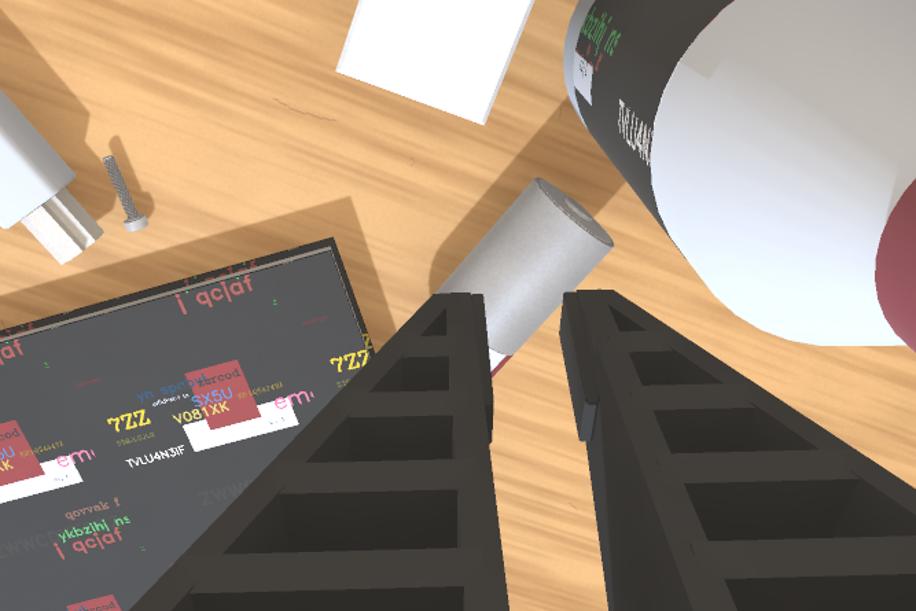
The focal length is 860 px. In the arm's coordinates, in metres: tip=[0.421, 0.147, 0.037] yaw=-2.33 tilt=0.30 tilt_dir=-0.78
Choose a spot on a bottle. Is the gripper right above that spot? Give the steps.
Bottle: pixel (772, 124)
Going straight down, the gripper lands at: (463, 96)
Gap right in the picture ≈ 0.034 m
Gap up in the picture ≈ 0.014 m, ignoring height (the point only appears below the landing spot because of the viewpoint)
Picture right, in the arm's axes = (cos(yaw), sin(yaw)) = (cos(-2.33), sin(-2.33)) = (-0.688, -0.725)
Picture up, in the arm's axes = (-sin(yaw), cos(yaw)) = (0.725, -0.688)
Move = gap right * picture right + gap up * picture up = 0.034 * (-0.688, -0.725) + 0.014 * (0.725, -0.688) = (-0.013, -0.034) m
New position = tip + move = (0.421, 0.147) + (-0.013, -0.034) = (0.408, 0.113) m
Distance to move = sqrt((-0.013)^2 + (-0.034)^2) = 0.036 m
Lined up (within 0.02 m)? 0.036 >= 0.02, so no
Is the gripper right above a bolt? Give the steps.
Bolt: pixel (124, 197)
Going straight down, the gripper lands at: (463, 96)
Gap right in the picture ≈ -0.086 m
Gap up in the picture ≈ -0.029 m
Picture right, in the arm's axes = (cos(yaw), sin(yaw)) = (cos(-2.33), sin(-2.33)) = (-0.688, -0.725)
Picture up, in the arm's axes = (-sin(yaw), cos(yaw)) = (0.725, -0.688)
Move = gap right * picture right + gap up * picture up = -0.086 * (-0.688, -0.725) + (-0.029) * (0.725, -0.688) = (0.038, 0.082) m
New position = tip + move = (0.421, 0.147) + (0.038, 0.082) = (0.459, 0.229) m
Distance to move = sqrt(0.038^2 + 0.082^2) = 0.090 m
Lined up (within 0.02 m)? 0.090 >= 0.02, so no
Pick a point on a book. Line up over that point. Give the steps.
Book: pixel (131, 426)
Going straight down, the gripper lands at: (463, 96)
Gap right in the picture ≈ -0.092 m
Gap up in the picture ≈ -0.093 m
Picture right, in the arm's axes = (cos(yaw), sin(yaw)) = (cos(-2.33), sin(-2.33)) = (-0.688, -0.725)
Picture up, in the arm's axes = (-sin(yaw), cos(yaw)) = (0.725, -0.688)
Move = gap right * picture right + gap up * picture up = -0.092 * (-0.688, -0.725) + (-0.093) * (0.725, -0.688) = (-0.004, 0.131) m
New position = tip + move = (0.421, 0.147) + (-0.004, 0.131) = (0.417, 0.278) m
Distance to move = sqrt((-0.004)^2 + 0.131^2) = 0.131 m
Lined up before the move (within 0.02 m)? 0.131 >= 0.02, so no
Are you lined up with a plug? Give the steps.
Plug: pixel (13, 169)
Going straight down, the gripper lands at: (463, 96)
Gap right in the picture ≈ -0.107 m
Gap up in the picture ≈ -0.018 m
Picture right, in the arm's axes = (cos(yaw), sin(yaw)) = (cos(-2.33), sin(-2.33)) = (-0.688, -0.725)
Picture up, in the arm's axes = (-sin(yaw), cos(yaw)) = (0.725, -0.688)
Move = gap right * picture right + gap up * picture up = -0.107 * (-0.688, -0.725) + (-0.018) * (0.725, -0.688) = (0.061, 0.090) m
New position = tip + move = (0.421, 0.147) + (0.061, 0.090) = (0.482, 0.237) m
Distance to move = sqrt(0.061^2 + 0.090^2) = 0.109 m
Lined up (within 0.02 m)? 0.109 >= 0.02, so no
